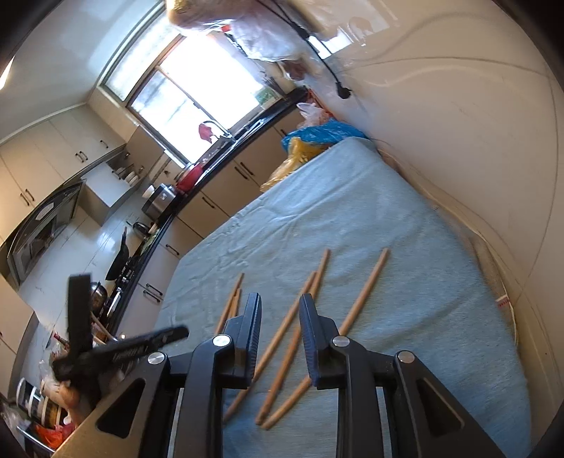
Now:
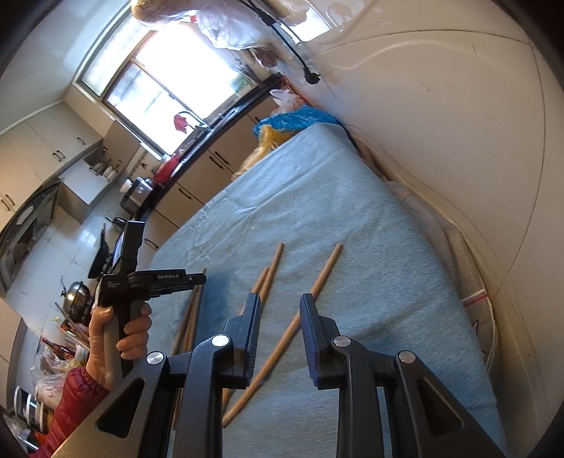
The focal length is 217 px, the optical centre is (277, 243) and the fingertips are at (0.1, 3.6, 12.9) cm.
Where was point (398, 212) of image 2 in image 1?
[438, 220]
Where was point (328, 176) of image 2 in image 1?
[369, 188]
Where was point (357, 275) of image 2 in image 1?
[405, 277]
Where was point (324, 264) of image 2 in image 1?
[373, 267]
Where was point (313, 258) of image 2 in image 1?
[361, 262]
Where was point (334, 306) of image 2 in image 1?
[384, 305]
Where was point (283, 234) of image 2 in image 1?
[328, 241]
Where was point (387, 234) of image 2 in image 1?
[430, 240]
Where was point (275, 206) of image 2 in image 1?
[317, 214]
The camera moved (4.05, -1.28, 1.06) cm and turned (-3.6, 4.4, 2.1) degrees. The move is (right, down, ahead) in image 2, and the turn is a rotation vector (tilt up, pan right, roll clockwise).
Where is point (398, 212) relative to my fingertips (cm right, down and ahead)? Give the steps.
Match in image 1: (438, 220)
Lens distortion: too large to triangulate
Estimated depth ~ 19.5 cm
Right of the camera ~ 12.4 cm
Down from the camera ~ -3.2 cm
Offset = (right, down, depth) - fingertips = (12.4, -3.2, 19.5) - (0.1, 3.6, 12.9) = (12.3, -6.8, 6.6) cm
If I closed now, would that point be between the fingertips? no
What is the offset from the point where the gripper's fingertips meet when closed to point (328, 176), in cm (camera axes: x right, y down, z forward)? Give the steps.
Match in image 1: (369, 188)
Lens distortion: too large to triangulate
Estimated depth ~ 30.5 cm
Right of the camera ~ 7.6 cm
Down from the camera ~ -10.0 cm
Offset = (right, down, depth) - fingertips = (7.6, -10.0, 30.5) - (0.1, 3.6, 12.9) = (7.5, -13.6, 17.6) cm
If I closed now, would that point be between the fingertips? no
